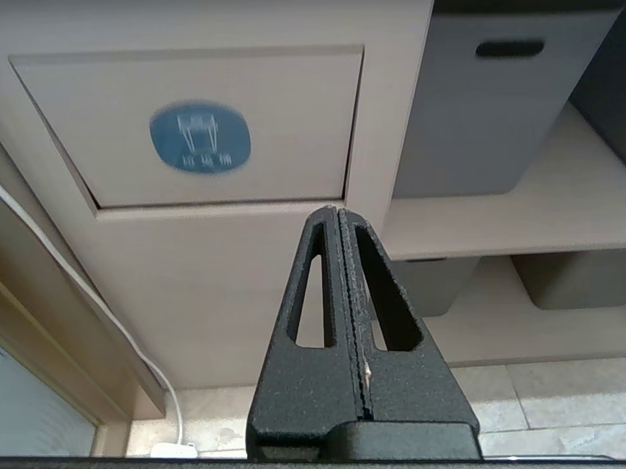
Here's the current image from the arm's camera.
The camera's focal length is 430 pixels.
Which would the camera see as farther away: the spot at pixel (119, 404) or the spot at pixel (331, 84)? Tell me briefly. That would be the spot at pixel (119, 404).
Which would the camera see as farther away: the spot at pixel (126, 402) or the spot at pixel (81, 331)? Tell me briefly. That would be the spot at pixel (126, 402).
I need the actual distance from the spot at pixel (126, 402) to the spot at pixel (331, 84), not the on-screen one. Use centimetres. Tell me briefly. Approximately 73.4 centimetres.
For this image, determine the depth of the spot at pixel (180, 262). Use centimetres. Tell me briefly. The depth is 58.2 centimetres.
How far does the spot at pixel (158, 262) sit from the spot at pixel (81, 331)? Use centimetres. Tell me briefly. Just about 17.8 centimetres.
Measure the straight-line distance from the spot at pixel (119, 404) to the spot at pixel (137, 225). Use centimetres. Tell me briefly. roughly 48.2 centimetres
